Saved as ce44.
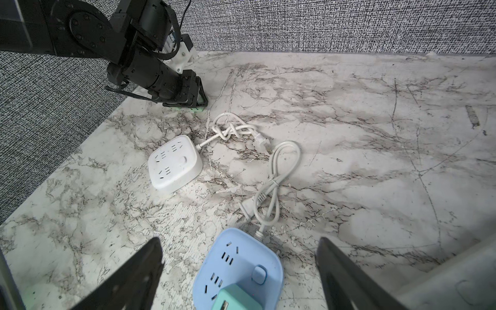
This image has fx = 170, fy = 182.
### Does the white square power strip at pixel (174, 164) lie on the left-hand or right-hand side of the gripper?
left

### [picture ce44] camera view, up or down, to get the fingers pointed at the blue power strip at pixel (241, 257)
down

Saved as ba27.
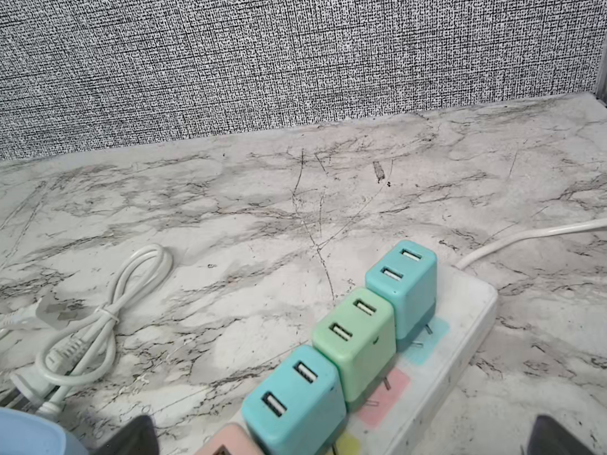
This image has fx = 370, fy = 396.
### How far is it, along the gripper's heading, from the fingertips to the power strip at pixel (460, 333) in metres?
approx. 0.115 m

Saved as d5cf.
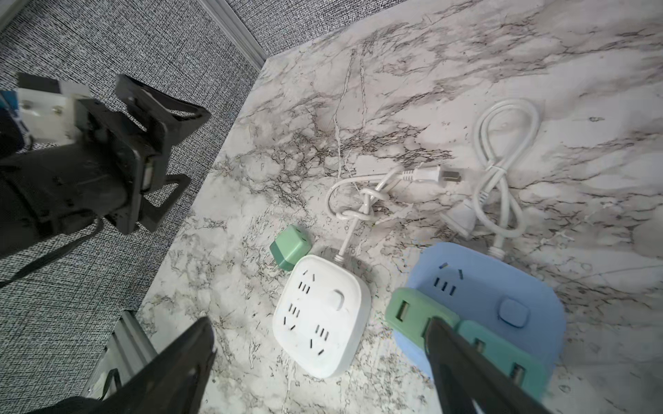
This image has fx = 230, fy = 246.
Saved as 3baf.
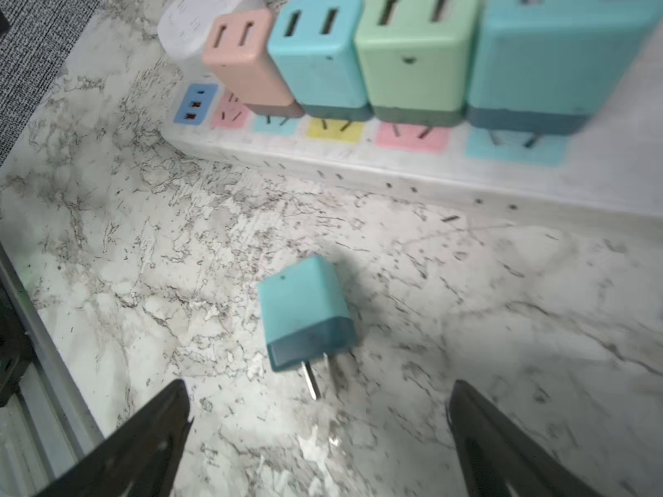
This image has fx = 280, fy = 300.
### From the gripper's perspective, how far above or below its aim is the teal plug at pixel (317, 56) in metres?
up 0.101 m

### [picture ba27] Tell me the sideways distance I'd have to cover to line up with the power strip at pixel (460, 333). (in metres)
right 0.067 m

